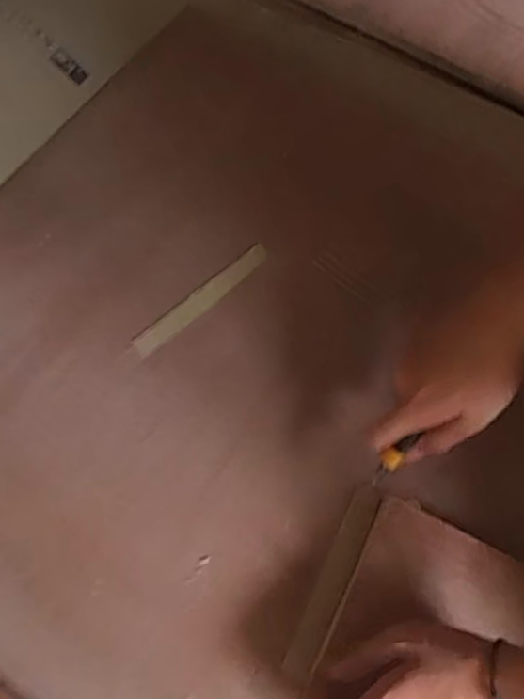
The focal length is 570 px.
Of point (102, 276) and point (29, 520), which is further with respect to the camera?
point (102, 276)

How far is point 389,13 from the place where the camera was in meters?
0.69

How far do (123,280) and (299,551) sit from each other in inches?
11.22

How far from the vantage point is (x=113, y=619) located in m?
0.43

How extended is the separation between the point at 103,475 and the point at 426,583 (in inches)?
10.59

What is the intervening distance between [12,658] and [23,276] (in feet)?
1.04

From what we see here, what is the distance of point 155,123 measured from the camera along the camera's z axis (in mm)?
599

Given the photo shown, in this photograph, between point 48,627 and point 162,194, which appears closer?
point 48,627

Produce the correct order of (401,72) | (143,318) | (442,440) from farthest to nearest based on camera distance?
(401,72) → (143,318) → (442,440)

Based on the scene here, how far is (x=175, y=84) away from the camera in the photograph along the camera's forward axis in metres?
0.63

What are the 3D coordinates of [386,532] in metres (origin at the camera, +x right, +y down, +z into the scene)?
(0.098, 0.145, 0.450)

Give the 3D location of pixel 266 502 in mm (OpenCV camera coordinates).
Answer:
(4, 126, 467)

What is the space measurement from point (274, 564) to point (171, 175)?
38.2 centimetres

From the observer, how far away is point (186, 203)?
565mm

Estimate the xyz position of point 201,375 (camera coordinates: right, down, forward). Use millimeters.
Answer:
(-53, 23, 499)

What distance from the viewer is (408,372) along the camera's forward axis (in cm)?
39.8

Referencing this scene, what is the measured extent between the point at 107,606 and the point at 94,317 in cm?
24.2

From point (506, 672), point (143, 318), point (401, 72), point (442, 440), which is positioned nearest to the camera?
point (506, 672)

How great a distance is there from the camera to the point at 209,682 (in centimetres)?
42.4

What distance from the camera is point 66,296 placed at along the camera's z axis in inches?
20.68

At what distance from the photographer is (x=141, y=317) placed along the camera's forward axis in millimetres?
521

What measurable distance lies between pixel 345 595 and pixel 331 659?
0.05 m

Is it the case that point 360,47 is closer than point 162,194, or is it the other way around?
point 162,194
